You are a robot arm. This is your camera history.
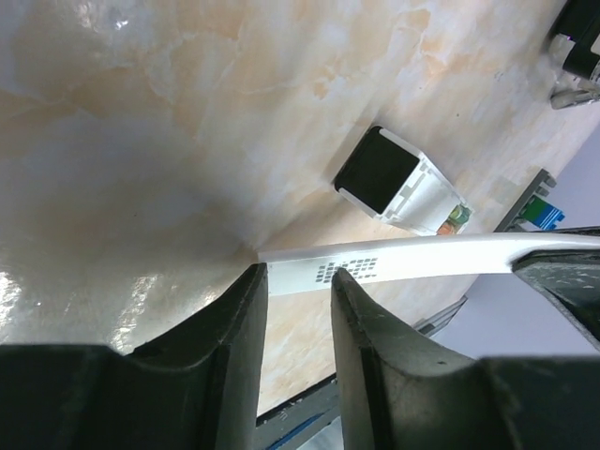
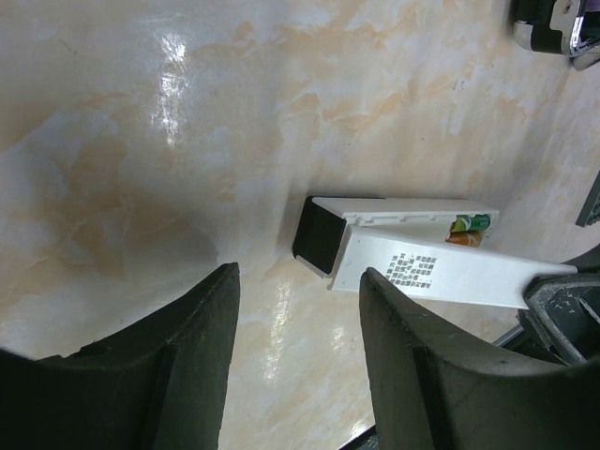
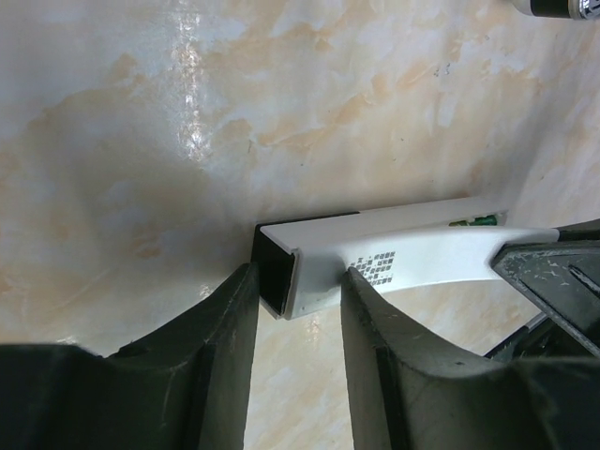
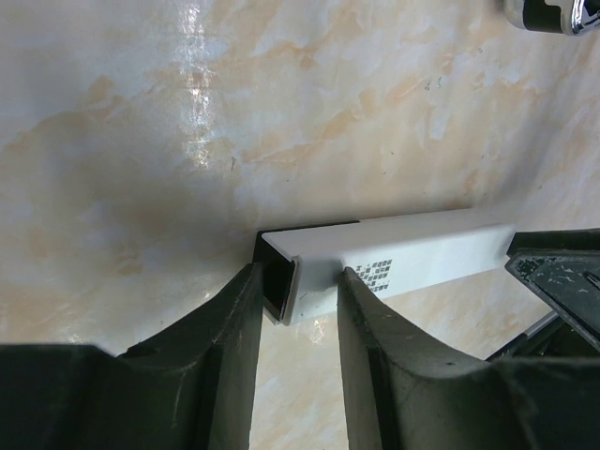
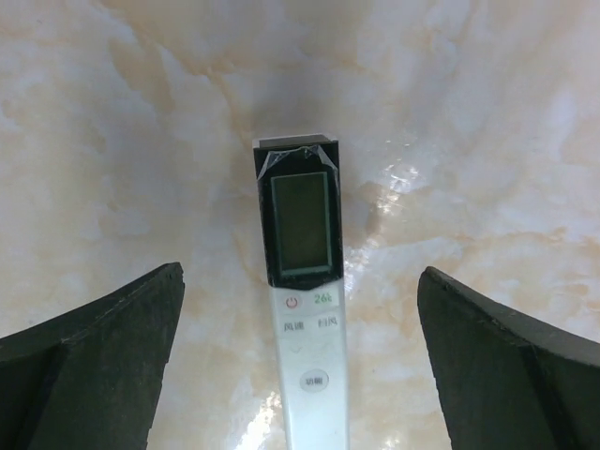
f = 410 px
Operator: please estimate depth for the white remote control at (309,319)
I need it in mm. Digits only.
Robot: 156
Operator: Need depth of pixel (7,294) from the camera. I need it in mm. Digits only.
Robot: 164
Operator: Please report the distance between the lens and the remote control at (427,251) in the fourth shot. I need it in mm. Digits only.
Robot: 180
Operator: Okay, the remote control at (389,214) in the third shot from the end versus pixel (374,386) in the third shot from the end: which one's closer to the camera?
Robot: pixel (374,386) in the third shot from the end
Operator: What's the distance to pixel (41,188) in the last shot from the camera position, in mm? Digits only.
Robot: 151
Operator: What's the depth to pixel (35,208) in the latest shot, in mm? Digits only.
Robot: 153
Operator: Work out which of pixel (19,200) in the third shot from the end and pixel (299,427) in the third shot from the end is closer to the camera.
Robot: pixel (19,200) in the third shot from the end
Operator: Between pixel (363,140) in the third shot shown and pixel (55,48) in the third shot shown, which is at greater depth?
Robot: pixel (363,140) in the third shot shown
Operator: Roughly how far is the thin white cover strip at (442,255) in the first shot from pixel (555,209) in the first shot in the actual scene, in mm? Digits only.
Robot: 445
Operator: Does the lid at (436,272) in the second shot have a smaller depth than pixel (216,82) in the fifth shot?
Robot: nope
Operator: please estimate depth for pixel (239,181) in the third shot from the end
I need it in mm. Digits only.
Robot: 135
